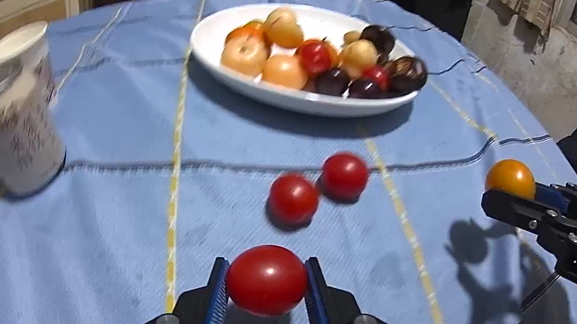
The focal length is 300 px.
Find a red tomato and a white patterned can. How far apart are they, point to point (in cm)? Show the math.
Red tomato: at (266, 280), depth ≈ 10.1 cm
White patterned can: at (15, 136), depth ≈ 14.2 cm
Gap in the image plane ≈ 17.8 cm
Depth gap = 14.2 - 10.1 = 4.1 cm
Total distance = √(gap in the image plane² + depth gap²) = √(17.8² + 4.1²) = 18.3 cm
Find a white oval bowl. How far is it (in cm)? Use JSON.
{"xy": [220, 64], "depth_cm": 23.3}
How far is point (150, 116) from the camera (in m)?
0.237
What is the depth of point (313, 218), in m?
0.190
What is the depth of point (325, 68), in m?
0.241
